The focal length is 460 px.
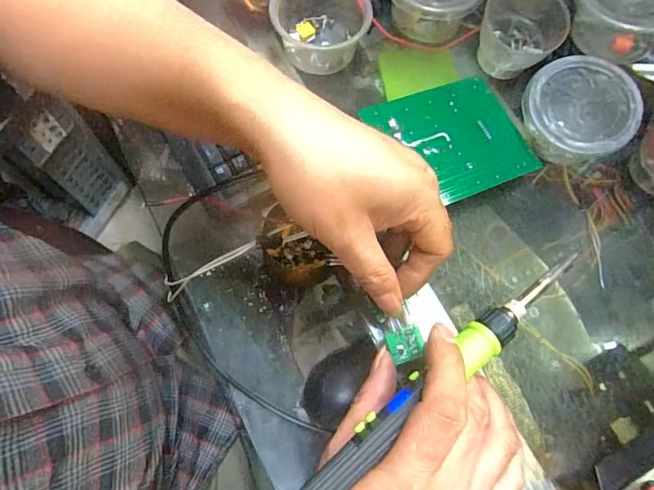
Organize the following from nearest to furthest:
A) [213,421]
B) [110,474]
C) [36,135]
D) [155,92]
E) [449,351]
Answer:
1. [449,351]
2. [155,92]
3. [110,474]
4. [213,421]
5. [36,135]

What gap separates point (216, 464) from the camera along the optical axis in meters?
0.461

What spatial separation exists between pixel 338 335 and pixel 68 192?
91.1 centimetres

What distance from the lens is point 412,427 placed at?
224 mm

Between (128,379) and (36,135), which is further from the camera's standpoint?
(36,135)

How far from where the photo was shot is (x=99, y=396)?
0.317m

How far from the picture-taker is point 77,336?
328 mm

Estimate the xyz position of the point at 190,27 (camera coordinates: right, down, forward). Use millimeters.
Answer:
(-77, -122, 260)

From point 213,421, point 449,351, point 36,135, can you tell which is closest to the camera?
point 449,351

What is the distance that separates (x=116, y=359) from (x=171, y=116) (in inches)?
7.36

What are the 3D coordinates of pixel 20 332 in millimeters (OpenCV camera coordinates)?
(-197, 57, 298)

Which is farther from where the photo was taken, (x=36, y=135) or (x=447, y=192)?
(x=36, y=135)

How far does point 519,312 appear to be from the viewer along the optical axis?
0.270 metres

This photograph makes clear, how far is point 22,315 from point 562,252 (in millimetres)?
446

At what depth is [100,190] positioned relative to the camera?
1161 mm

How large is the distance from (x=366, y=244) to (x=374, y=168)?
1.69 inches

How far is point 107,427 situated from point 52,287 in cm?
10.5

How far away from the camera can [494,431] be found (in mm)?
255

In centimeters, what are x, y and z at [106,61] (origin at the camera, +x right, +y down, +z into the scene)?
(-13.3, -11.1, 28.0)

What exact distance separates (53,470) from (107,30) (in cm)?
25.8

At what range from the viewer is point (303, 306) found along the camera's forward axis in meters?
0.446

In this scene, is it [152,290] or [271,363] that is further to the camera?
[152,290]

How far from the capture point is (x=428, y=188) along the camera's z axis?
0.253m
